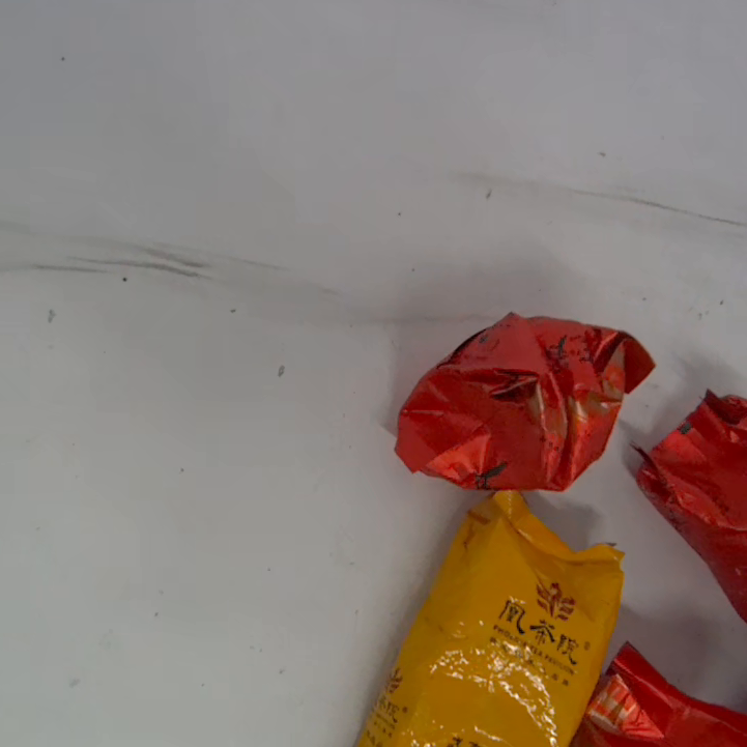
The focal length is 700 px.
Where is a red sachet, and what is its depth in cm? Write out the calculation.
Pixel: (507, 419)
Edges: (418, 384), (614, 423)
Size in pixels = √((614 - 418)² + (423 - 384)²) = 200 px
Actual size ≈ 5.9 cm
Depth = focal length × actual size / size in pixels = 700 × 5.9 / 200 = 20.6 cm
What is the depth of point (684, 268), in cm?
27.3
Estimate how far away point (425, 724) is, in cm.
20.8
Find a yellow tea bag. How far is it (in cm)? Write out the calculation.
Pixel: (472, 721)
Edges: (401, 649), (574, 731)
Size in pixels = √((574 - 401)² + (731 - 649)²) = 191 px
Actual size ≈ 5.6 cm
Depth = focal length × actual size / size in pixels = 700 × 5.6 / 191 = 20.5 cm
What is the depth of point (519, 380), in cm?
20.5
